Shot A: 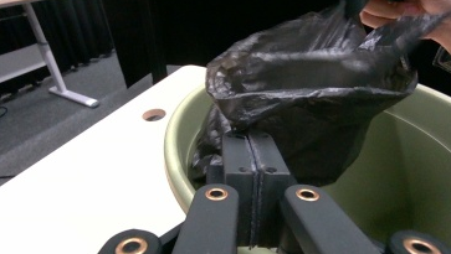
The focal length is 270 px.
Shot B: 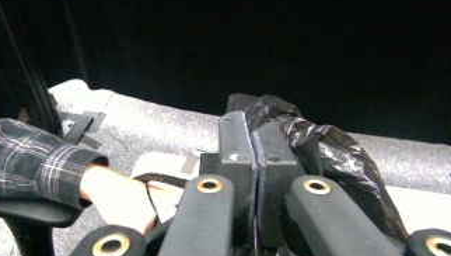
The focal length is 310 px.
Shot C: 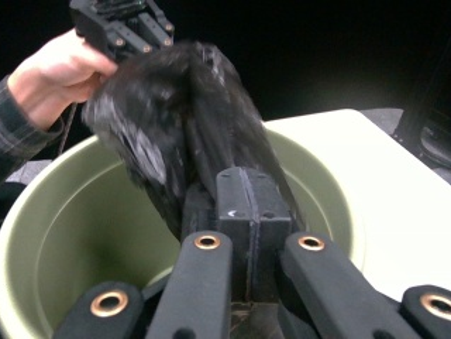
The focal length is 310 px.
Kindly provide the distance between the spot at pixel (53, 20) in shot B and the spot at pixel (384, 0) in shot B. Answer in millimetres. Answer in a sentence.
The direct distance between the spot at pixel (53, 20) in shot B and the spot at pixel (384, 0) in shot B works out to 1232 mm.
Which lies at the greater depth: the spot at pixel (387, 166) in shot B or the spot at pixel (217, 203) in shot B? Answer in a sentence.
Seen from the camera, of the spot at pixel (387, 166) in shot B and the spot at pixel (217, 203) in shot B the further one is the spot at pixel (387, 166) in shot B.
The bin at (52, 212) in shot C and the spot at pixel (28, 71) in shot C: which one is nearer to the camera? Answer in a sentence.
When the bin at (52, 212) in shot C and the spot at pixel (28, 71) in shot C are compared by distance to the camera, the closer is the bin at (52, 212) in shot C.
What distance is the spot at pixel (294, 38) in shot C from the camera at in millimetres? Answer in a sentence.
From the lens, the spot at pixel (294, 38) in shot C is about 1296 mm away.
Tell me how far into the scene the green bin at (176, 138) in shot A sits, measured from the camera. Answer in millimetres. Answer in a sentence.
The green bin at (176, 138) in shot A is at a depth of 175 mm.
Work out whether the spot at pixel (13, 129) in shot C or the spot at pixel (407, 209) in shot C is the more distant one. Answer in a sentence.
Looking at the spot at pixel (13, 129) in shot C and the spot at pixel (407, 209) in shot C, the one further back is the spot at pixel (407, 209) in shot C.
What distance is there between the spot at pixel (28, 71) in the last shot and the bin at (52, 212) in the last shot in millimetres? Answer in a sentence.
Measured in 3D, the distance from the spot at pixel (28, 71) in the last shot to the bin at (52, 212) in the last shot is 177 mm.
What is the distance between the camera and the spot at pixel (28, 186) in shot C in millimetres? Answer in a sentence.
The camera is separated from the spot at pixel (28, 186) in shot C by 198 mm.
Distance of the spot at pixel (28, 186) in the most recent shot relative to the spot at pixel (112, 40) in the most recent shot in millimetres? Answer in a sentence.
From the spot at pixel (112, 40) in the most recent shot to the spot at pixel (28, 186) in the most recent shot it is 133 mm.
